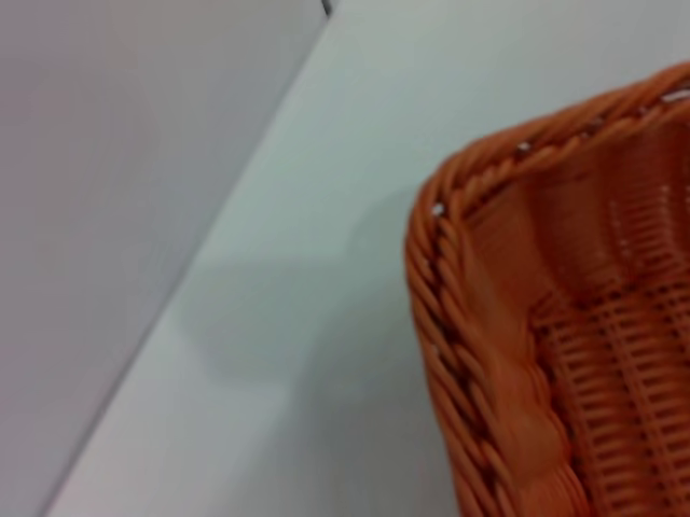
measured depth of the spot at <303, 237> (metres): 0.328
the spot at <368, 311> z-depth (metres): 0.305
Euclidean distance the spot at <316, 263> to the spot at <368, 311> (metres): 0.037
